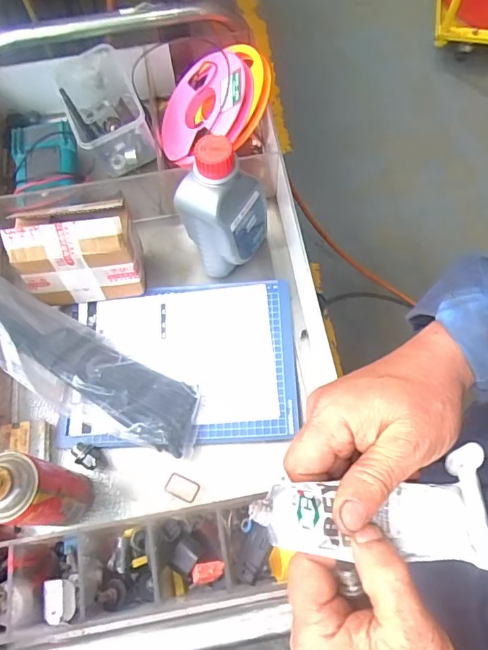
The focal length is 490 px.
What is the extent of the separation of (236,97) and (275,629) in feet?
2.11

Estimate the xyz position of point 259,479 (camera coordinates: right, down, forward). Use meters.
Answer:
(0.020, 0.193, 0.607)

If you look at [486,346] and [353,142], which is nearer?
[486,346]

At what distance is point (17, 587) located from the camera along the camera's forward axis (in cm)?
50.6

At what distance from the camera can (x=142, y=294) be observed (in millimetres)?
685

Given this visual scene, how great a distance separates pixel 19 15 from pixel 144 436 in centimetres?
67.3

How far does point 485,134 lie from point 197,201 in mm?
1498

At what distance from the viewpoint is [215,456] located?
2.045 feet

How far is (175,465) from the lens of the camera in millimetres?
604

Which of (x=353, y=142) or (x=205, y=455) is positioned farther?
(x=353, y=142)

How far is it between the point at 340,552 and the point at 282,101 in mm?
1733

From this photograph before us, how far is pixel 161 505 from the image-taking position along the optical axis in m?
0.58

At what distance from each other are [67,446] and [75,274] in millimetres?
220

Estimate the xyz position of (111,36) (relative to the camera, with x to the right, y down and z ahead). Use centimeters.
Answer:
(-20.3, -44.2, 74.7)

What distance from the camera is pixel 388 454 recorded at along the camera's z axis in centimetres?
26.4

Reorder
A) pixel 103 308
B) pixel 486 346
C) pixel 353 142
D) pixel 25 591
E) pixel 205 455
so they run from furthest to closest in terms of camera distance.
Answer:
1. pixel 353 142
2. pixel 103 308
3. pixel 205 455
4. pixel 25 591
5. pixel 486 346

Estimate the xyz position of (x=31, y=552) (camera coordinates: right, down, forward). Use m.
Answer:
(-0.230, 0.247, 0.529)

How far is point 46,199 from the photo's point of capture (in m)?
0.67

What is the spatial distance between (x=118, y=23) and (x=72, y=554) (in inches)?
28.58

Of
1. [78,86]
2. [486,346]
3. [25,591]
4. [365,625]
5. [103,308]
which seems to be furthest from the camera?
[78,86]

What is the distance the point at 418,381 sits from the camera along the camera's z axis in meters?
0.28

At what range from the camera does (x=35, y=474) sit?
462 millimetres

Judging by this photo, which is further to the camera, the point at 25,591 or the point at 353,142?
the point at 353,142
